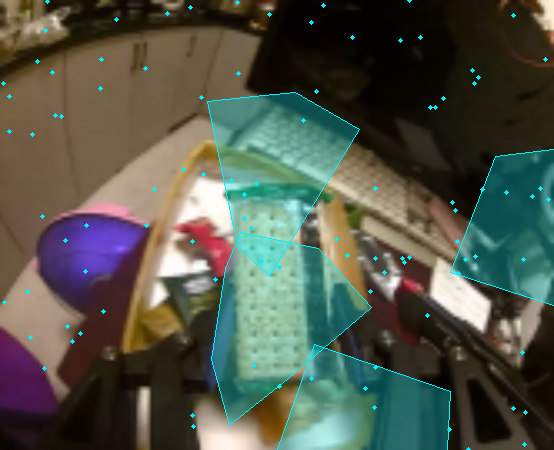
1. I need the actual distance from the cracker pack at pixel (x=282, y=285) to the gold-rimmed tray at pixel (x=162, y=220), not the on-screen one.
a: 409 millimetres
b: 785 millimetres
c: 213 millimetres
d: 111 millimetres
d
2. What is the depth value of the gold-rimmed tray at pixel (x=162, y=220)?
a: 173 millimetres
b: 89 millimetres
a
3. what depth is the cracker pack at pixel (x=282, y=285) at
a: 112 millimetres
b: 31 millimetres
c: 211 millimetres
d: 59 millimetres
a
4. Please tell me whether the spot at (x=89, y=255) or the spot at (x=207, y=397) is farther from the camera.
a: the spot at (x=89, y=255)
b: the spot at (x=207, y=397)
a
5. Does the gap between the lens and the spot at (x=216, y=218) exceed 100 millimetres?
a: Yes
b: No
a
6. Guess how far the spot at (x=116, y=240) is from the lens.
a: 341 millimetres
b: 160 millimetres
a
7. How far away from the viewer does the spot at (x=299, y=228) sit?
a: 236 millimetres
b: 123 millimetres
b
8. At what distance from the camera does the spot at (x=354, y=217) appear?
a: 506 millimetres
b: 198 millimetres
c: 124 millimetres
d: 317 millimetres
d
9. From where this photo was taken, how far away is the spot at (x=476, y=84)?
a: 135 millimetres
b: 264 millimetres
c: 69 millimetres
b
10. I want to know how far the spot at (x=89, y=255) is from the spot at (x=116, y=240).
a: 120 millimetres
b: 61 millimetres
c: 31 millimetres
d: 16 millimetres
b
